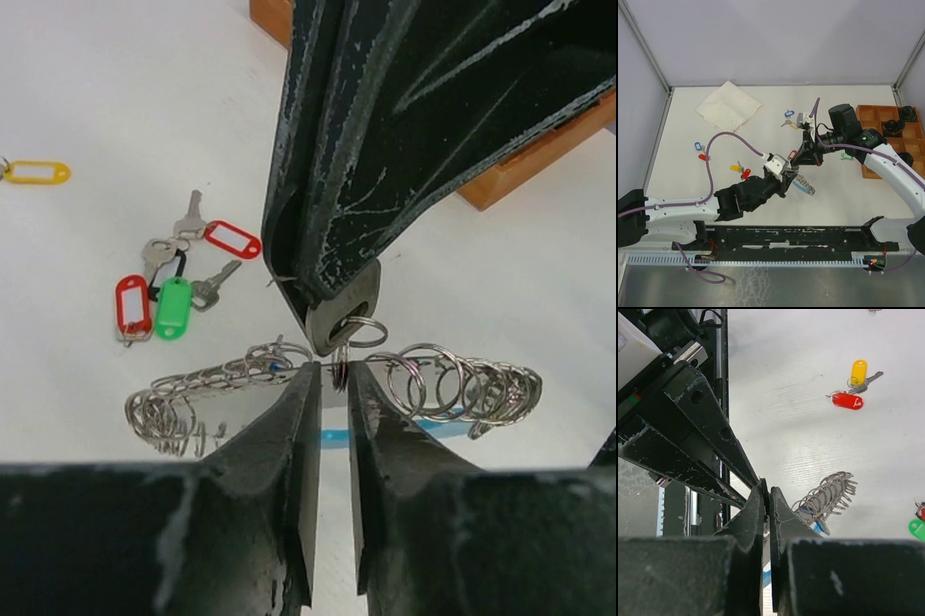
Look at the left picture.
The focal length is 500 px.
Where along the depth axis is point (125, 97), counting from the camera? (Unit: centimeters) 47.6 cm
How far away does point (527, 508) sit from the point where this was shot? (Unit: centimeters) 3.1 cm
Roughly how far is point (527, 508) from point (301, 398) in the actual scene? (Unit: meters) 0.082 m
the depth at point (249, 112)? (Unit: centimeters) 48.2 cm
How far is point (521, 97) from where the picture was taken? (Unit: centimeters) 9.7 cm
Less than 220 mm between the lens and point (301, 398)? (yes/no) yes
